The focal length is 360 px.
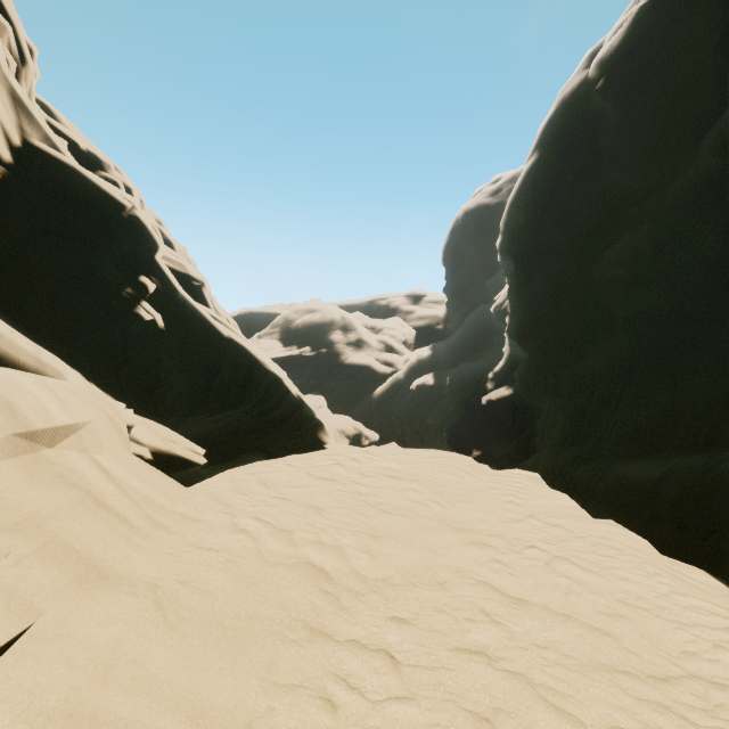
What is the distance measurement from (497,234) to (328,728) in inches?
3127

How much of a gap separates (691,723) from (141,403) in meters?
13.8

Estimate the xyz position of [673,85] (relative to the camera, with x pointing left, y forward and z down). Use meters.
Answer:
(-15.86, 18.69, -14.28)

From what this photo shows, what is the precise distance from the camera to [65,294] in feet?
31.9

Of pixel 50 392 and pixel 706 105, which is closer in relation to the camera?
pixel 50 392

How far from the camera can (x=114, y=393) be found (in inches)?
437

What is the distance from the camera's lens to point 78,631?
3.12 m

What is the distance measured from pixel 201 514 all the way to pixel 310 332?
210 feet

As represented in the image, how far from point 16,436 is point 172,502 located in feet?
6.61

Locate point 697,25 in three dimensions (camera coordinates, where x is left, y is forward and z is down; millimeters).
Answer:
(-15825, 17312, -16095)

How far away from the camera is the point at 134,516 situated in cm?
466

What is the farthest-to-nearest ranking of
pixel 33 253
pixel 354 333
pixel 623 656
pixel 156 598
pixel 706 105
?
1. pixel 354 333
2. pixel 706 105
3. pixel 33 253
4. pixel 623 656
5. pixel 156 598

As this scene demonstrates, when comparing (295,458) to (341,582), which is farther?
(295,458)

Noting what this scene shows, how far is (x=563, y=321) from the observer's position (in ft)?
89.2

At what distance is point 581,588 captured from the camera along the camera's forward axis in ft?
16.7

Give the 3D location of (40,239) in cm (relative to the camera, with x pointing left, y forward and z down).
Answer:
(823, 926, -317)

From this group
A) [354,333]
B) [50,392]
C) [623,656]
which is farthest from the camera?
[354,333]

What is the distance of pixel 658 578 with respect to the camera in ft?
19.1

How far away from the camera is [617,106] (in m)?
21.3

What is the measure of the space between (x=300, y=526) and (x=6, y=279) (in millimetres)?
9617

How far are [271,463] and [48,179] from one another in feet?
30.8

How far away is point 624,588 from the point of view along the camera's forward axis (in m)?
5.41

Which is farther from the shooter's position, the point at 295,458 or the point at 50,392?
the point at 295,458
